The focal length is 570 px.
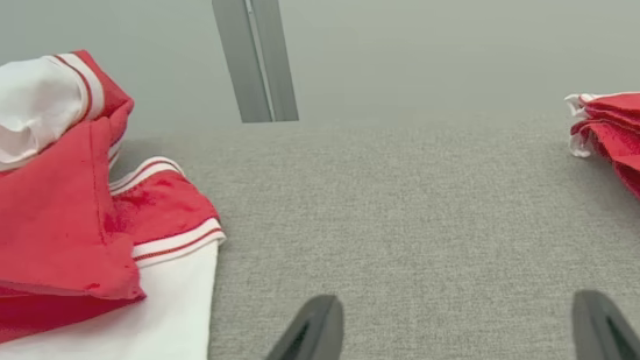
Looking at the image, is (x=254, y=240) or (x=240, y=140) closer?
(x=254, y=240)

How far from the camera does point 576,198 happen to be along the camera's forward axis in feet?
1.026

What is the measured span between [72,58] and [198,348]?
252 millimetres

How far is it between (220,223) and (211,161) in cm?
9.0

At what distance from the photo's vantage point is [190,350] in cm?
24.2

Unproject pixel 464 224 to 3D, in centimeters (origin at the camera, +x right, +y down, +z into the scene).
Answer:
(7.7, 2.3, 30.1)

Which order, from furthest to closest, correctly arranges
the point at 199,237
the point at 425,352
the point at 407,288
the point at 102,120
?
the point at 102,120, the point at 199,237, the point at 407,288, the point at 425,352

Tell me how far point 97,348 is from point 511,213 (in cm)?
21.1

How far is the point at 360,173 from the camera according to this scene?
1.211 feet

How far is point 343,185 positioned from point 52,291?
16.9 cm

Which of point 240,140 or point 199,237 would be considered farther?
point 240,140

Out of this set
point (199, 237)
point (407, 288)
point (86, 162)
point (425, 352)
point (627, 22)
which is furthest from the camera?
point (627, 22)

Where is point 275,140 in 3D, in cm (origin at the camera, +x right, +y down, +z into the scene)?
(-3.2, -2.8, 44.6)

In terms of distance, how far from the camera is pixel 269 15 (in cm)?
75.9

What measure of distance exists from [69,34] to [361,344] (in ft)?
2.277

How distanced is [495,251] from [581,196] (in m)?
0.078

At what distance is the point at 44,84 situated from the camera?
376mm

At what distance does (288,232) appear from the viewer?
1.034 ft

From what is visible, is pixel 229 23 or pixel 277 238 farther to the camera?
pixel 229 23

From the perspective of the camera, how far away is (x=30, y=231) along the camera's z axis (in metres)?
0.281

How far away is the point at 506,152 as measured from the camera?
37.8 cm

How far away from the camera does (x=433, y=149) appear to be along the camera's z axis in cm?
39.4

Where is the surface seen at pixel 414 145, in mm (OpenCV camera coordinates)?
(66, -24, 406)
